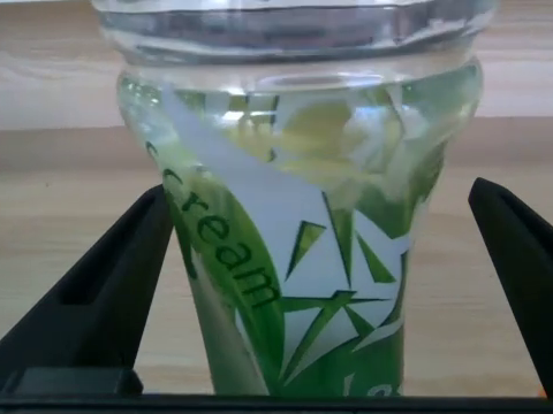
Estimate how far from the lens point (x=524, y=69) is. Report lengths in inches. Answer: The depth is 16.0 in.
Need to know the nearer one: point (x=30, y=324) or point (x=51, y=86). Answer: Point (x=30, y=324) sits closer.
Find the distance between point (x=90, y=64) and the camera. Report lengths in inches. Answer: I'd say 19.0 in.
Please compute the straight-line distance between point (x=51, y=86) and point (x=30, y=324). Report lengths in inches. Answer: It comes to 20.9 in.
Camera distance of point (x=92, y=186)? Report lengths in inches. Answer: Its depth is about 15.0 in.
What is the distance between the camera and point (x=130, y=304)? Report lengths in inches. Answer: Approximately 3.5 in.
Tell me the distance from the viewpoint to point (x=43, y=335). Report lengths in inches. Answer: It's 2.8 in away.
